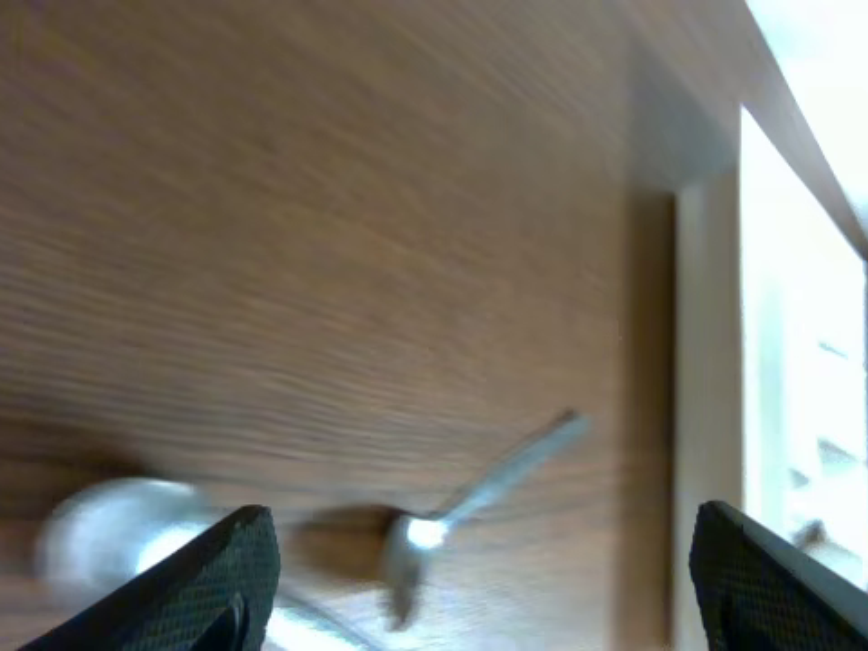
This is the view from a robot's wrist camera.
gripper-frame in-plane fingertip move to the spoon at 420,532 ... left 2.1 cm, then down 7.0 cm
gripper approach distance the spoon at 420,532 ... 6.9 cm
